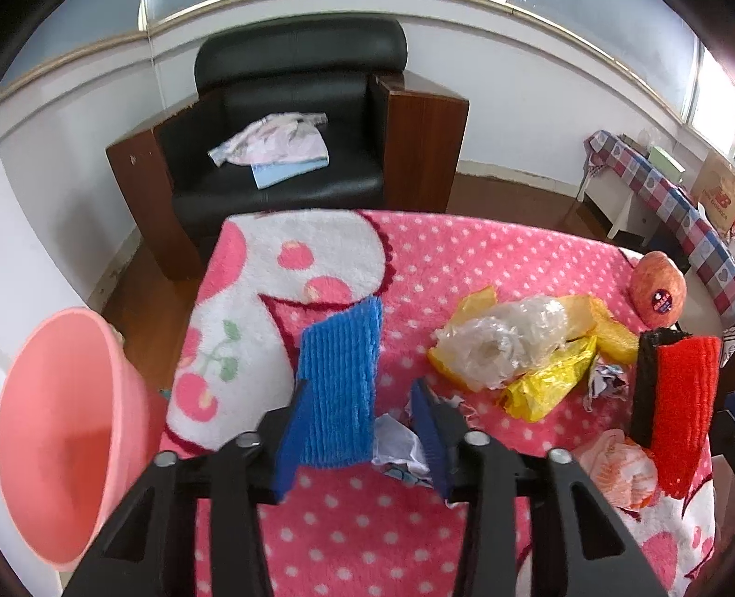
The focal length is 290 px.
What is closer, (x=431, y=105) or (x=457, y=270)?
(x=457, y=270)

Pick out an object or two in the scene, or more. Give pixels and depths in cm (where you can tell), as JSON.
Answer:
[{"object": "crumpled white paper scrap", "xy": [399, 447], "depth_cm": 11.6}, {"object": "table", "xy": [459, 258], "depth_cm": 23.3}, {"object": "blue foam net", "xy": [340, 394]}, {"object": "pink bucket", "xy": [62, 436]}]

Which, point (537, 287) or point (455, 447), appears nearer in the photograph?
point (455, 447)

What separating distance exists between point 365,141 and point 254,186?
35.6 cm

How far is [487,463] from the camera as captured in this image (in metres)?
0.06

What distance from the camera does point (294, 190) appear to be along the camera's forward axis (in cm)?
60.4

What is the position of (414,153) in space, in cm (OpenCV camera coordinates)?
(10.8, -33.1, 59.3)

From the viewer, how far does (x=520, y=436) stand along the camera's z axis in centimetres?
14.6

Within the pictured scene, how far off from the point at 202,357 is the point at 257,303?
0.06 metres

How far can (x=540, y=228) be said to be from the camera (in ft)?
3.87

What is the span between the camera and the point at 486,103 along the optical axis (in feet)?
3.54

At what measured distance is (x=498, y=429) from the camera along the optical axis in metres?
0.15

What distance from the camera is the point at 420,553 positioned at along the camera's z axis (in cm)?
10.5

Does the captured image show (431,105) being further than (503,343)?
Yes

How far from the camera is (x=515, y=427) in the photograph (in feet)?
0.49

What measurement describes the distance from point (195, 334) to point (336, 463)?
0.13m

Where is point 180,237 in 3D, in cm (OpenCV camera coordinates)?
(-54.7, -18.5, 70.3)

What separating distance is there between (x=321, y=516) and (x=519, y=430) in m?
0.13
